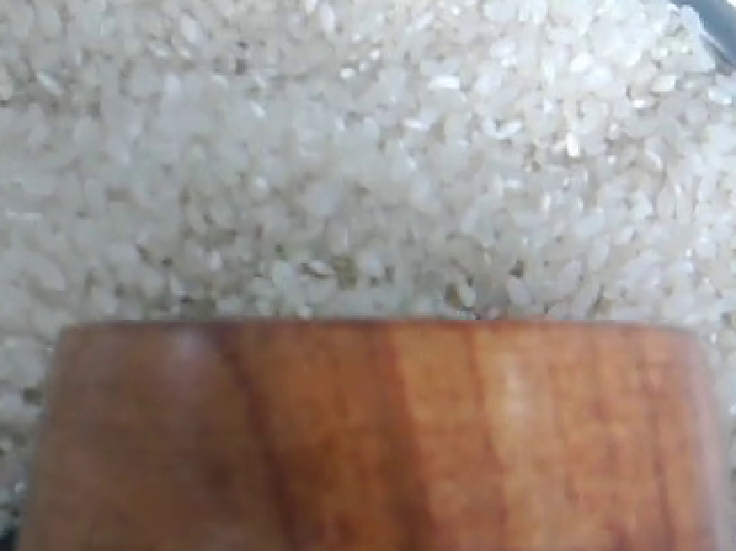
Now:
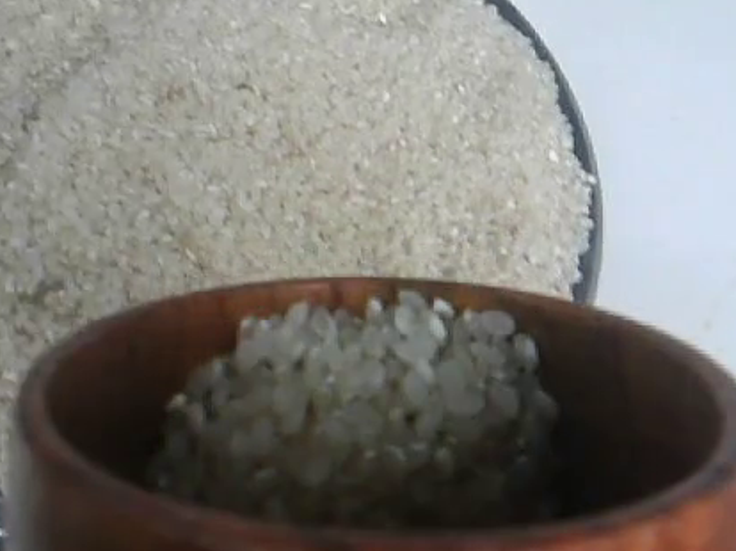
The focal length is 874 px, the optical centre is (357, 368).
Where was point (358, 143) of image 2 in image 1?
hidden
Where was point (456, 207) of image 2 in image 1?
out of view
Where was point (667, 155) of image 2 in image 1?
out of view
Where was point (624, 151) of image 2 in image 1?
out of view
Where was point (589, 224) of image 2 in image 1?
out of view
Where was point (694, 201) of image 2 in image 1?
out of view
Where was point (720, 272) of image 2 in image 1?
out of view
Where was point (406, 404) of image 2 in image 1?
out of view
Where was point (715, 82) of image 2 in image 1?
out of view
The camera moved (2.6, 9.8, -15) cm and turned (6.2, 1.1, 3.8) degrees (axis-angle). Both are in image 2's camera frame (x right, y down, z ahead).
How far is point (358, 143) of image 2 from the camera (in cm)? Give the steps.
In image 1: hidden, so can't triangulate
Estimated depth ≈ 27.9 cm
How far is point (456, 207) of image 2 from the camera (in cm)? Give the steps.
In image 1: out of view, so can't triangulate
Estimated depth ≈ 26.8 cm
